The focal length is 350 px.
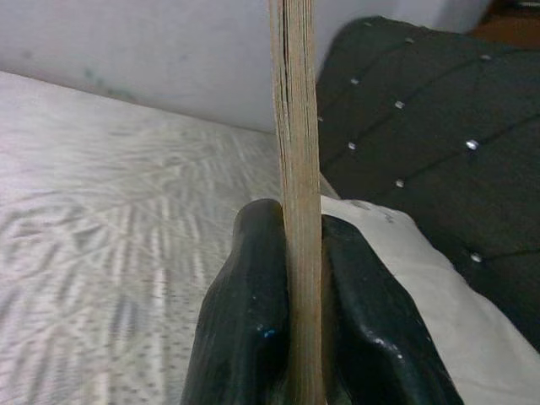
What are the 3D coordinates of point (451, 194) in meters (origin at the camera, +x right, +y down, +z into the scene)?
(0.388, -0.012, 0.749)

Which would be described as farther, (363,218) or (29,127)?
(29,127)

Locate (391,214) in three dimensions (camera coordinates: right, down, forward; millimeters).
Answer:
(256, 32, 752)

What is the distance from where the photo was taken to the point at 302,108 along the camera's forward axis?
75mm

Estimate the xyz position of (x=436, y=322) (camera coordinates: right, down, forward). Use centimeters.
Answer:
(23.4, 17.7, 49.3)

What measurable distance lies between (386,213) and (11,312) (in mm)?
672

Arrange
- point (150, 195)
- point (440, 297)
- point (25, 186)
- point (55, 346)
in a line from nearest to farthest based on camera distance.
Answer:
point (55, 346), point (440, 297), point (25, 186), point (150, 195)

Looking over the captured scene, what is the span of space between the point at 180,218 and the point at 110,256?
187 mm

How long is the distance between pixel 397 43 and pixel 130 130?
82.8 centimetres

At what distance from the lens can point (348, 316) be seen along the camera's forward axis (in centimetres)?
6.0

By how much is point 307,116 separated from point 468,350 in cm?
51.4

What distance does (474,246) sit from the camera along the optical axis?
0.686 meters

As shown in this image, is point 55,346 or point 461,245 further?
point 461,245

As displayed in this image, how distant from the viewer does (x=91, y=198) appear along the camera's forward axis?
0.708m

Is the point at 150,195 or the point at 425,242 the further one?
the point at 150,195

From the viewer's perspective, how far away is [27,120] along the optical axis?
890mm

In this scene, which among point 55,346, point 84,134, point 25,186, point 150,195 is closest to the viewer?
point 55,346

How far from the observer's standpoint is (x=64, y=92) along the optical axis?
1.114 meters

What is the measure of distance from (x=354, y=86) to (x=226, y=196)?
576 mm

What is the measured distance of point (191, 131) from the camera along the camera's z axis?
1188 mm

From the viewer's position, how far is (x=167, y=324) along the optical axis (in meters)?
0.517

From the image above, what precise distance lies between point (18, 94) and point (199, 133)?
0.529 meters

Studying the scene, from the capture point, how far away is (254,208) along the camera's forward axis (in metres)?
0.088
